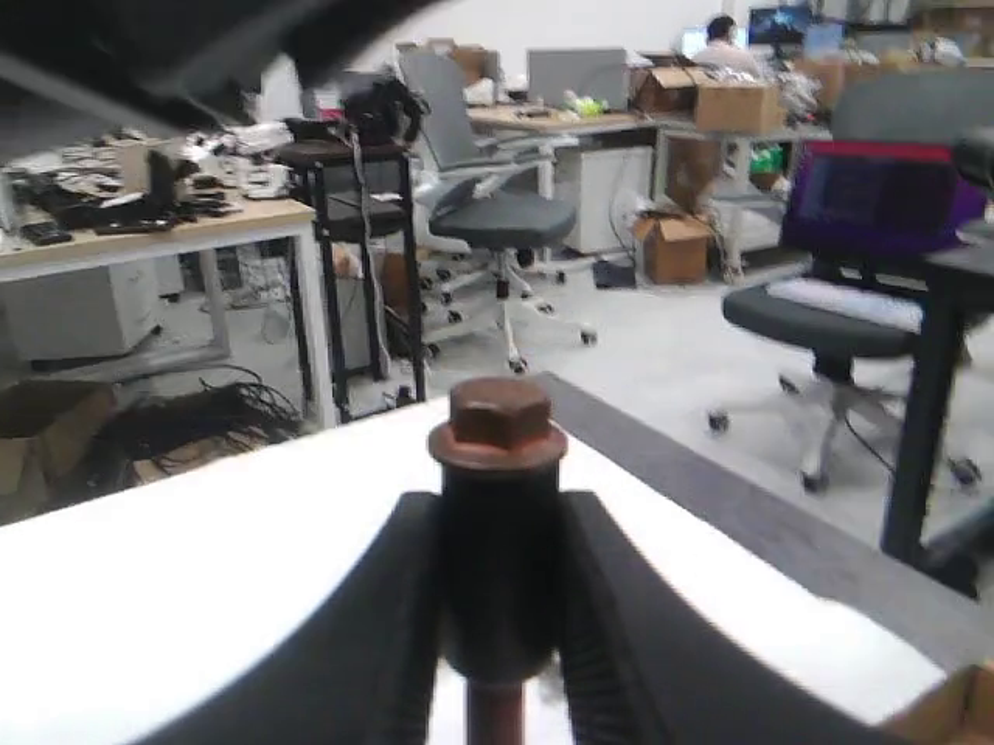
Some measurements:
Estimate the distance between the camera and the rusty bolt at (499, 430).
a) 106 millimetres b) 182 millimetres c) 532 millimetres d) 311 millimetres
a) 106 millimetres
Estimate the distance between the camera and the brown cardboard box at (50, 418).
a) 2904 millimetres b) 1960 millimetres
b) 1960 millimetres
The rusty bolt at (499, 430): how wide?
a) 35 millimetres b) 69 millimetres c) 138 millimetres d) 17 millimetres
d) 17 millimetres
